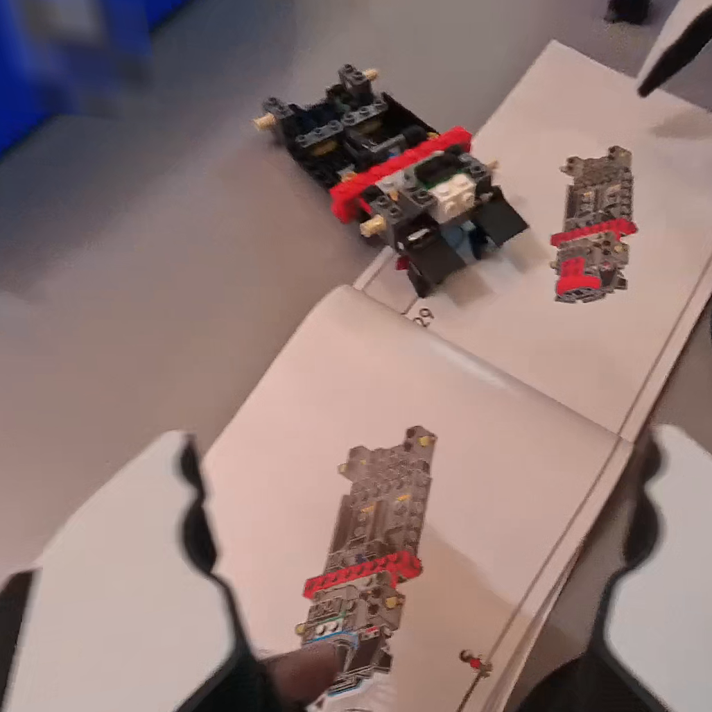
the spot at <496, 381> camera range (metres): 0.206
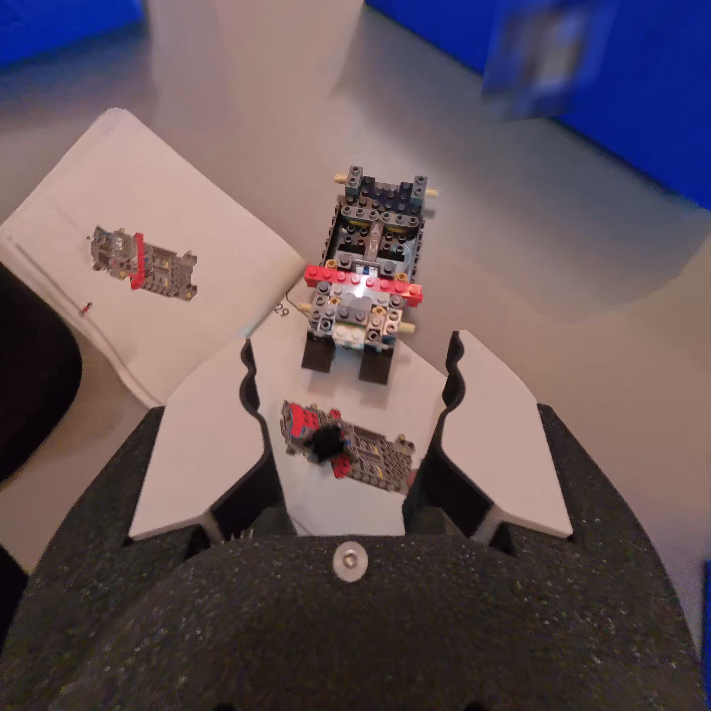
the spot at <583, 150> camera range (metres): 0.188
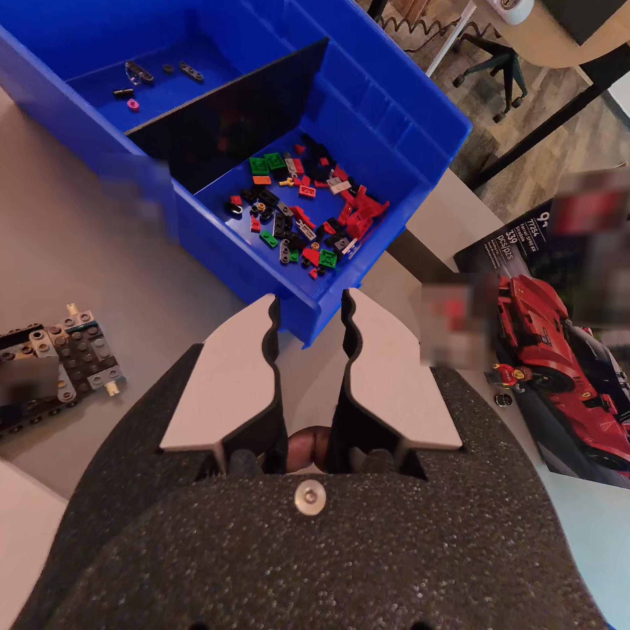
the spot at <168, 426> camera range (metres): 0.066
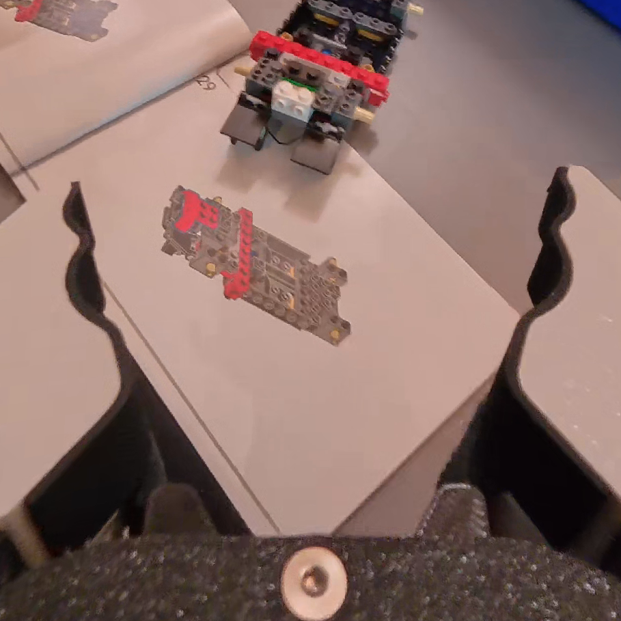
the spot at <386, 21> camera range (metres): 0.259
